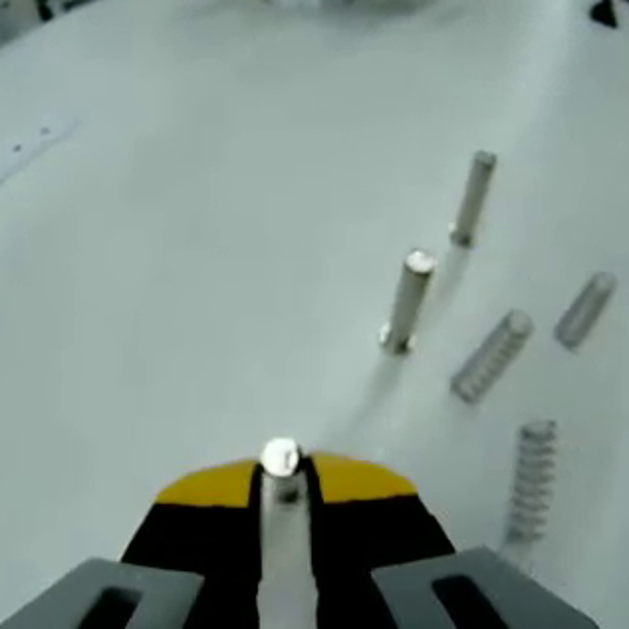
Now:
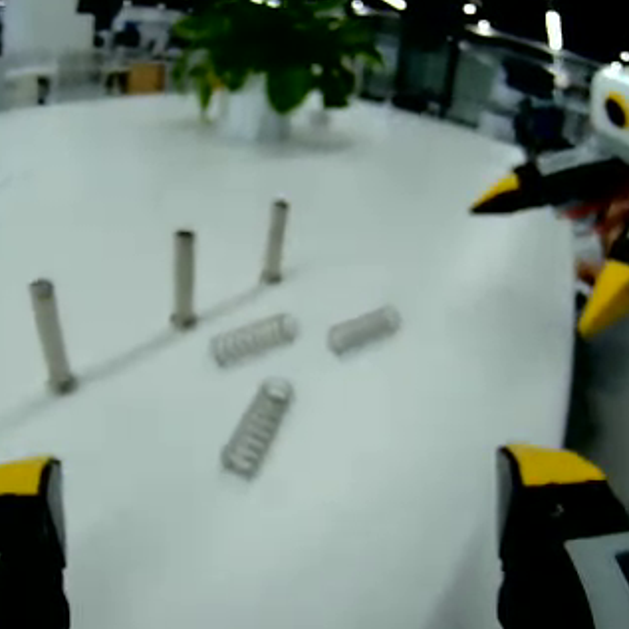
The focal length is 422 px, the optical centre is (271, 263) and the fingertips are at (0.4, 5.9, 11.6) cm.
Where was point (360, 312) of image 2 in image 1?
[578, 286]
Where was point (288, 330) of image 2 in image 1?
[518, 331]
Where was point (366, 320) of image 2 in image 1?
[588, 298]
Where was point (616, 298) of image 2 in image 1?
out of view
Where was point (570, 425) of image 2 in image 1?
out of view
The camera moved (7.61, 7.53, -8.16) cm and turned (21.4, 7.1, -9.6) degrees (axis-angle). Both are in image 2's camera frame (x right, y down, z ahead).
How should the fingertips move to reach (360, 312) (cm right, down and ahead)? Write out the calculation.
Same point in image 1: (578, 286)
Lens distortion: large, but it mostly cancels out here
Corrected for the turn = (578, 286) rotated by (-21.4, -7.1, 9.6) degrees = (512, 497)
Shift in y = 497 - 312 = 185 px
Pixels from centre = 497 - 263 = 234 px
Depth = (focal length * move down - pixels from centre * move ahead) / shift = (422 * 7.53 - 234 * (-8.16)) / 185 = (3177.66 - (-1909.44)) / 185 = 5087.1 / 185 = 27.5 cm
Right of the camera = (x - centre x) * depth / focal length = (360 - 271) * 27.5 / 422 = 5.8 cm
Down from the camera = (y - centre y) * depth / focal length = (312 - 263) * 27.5 / 422 = 3.2 cm
From the fingertips = (right, down, depth) - fingertips = (5.8, 3.2, 27.5) - (0.4, 5.9, 11.6) = (5.4, -2.7, 15.9) cm
If I closed now, would that point be between the fingertips? no
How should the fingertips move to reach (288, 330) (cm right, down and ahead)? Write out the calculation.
Same point in image 1: (518, 331)
Lens distortion: large, but it mostly cancels out here
Corrected for the turn = (518, 331) rotated by (-21.4, -7.1, 9.6) degrees = (455, 543)
Shift in y = 543 - 330 = 213 px
Pixels from centre = 543 - 263 = 280 px
Depth = (focal length * move down - pixels from centre * move ahead) / shift = (422 * 7.53 - 280 * (-8.16)) / 213 = (3177.66 - (-2284.8)) / 213 = 5462.46 / 213 = 25.6 cm
Right of the camera = (x - centre x) * depth / focal length = (288 - 271) * 25.6 / 422 = 1.0 cm
Down from the camera = (y - centre y) * depth / focal length = (330 - 263) * 25.6 / 422 = 4.1 cm
From the fingertips = (right, down, depth) - fingertips = (1.0, 4.1, 25.6) - (0.4, 5.9, 11.6) = (0.6, -1.8, 14.0) cm
If I closed now, would that point be between the fingertips? no
